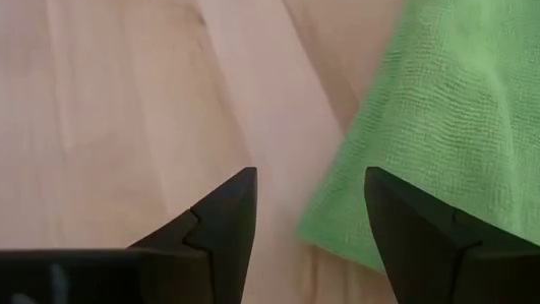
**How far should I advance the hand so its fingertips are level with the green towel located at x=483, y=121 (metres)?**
The forward offset of the green towel located at x=483, y=121 from the gripper's fingertips along the approach axis is 0.034 metres.

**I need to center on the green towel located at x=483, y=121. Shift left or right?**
To line up with the green towel located at x=483, y=121, the gripper must shift right.

